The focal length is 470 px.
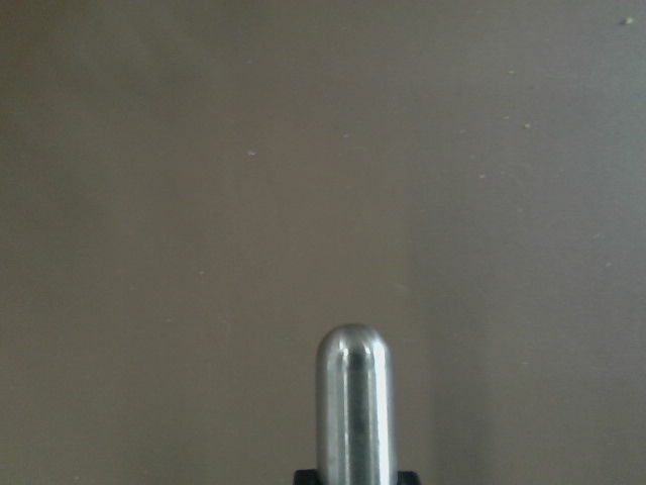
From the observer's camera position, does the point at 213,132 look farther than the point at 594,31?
No

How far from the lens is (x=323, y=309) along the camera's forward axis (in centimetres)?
20.9

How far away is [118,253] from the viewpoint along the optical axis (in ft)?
0.663

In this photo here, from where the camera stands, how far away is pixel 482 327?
21.6 cm

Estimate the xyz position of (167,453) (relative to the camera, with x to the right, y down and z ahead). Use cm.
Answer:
(-6.6, 8.7, 19.7)

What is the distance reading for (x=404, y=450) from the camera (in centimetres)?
20.8

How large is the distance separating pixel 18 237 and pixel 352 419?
160mm

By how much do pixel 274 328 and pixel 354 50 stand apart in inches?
5.26

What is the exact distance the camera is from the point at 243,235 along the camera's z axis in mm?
208

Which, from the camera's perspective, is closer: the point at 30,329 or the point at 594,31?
the point at 30,329

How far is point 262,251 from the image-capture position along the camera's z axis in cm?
20.8

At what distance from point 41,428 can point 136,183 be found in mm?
110

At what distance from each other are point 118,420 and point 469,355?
0.156 meters

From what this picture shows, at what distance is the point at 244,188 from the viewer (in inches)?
8.25

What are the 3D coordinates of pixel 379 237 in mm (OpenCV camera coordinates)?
(25, -3, 214)

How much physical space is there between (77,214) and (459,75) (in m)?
0.185

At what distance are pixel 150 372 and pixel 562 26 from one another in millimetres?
253

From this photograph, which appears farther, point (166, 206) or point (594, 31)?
point (594, 31)

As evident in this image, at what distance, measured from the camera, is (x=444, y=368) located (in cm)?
21.3

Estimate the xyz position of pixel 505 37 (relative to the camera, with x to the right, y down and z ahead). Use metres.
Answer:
(0.088, -0.101, 0.228)

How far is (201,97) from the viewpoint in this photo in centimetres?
21.1
